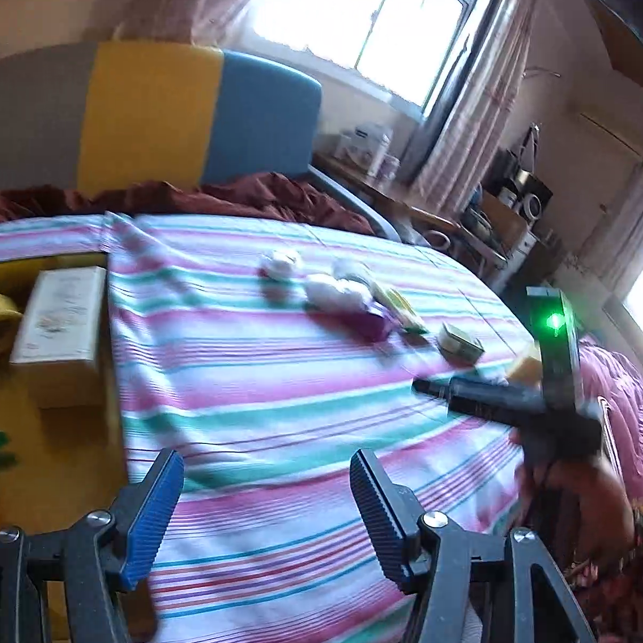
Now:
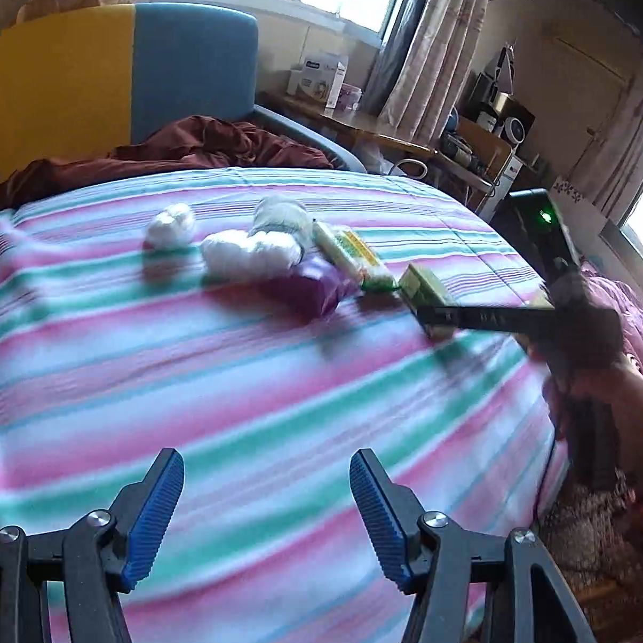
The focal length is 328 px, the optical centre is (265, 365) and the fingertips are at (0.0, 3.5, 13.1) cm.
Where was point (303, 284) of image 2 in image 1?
[371, 319]
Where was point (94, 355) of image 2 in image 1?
[240, 335]
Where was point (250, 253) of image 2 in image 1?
[340, 294]
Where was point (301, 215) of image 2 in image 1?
[367, 273]
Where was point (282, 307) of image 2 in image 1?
[355, 332]
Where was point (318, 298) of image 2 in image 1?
[380, 330]
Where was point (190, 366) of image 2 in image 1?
[304, 354]
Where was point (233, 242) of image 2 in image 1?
[330, 284]
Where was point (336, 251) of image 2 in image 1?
[387, 302]
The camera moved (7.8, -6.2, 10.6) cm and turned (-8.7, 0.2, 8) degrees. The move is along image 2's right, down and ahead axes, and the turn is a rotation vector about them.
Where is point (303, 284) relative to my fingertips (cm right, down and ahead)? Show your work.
In image 1: (371, 319)
Lens distortion: too large to triangulate
Estimated depth ~ 23.7 cm
Right of the camera ~ 2.8 cm
Down from the camera ~ -6.0 cm
From the fingertips = (right, down, depth) - fingertips = (2.8, -6.0, 23.7) - (0.0, 3.5, 13.1) = (2.8, -9.5, 10.6) cm
If I closed now, would that point be between the fingertips? no
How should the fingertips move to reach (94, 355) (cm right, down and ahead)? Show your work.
In image 1: (240, 335)
Lens distortion: too large to triangulate
Estimated depth ~ 18.6 cm
Right of the camera ~ -10.7 cm
Down from the camera ~ -0.7 cm
From the fingertips = (right, down, depth) - fingertips = (-10.7, -0.7, 18.6) - (0.0, 3.5, 13.1) = (-10.7, -4.2, 5.5) cm
If I closed now, would that point be between the fingertips? no
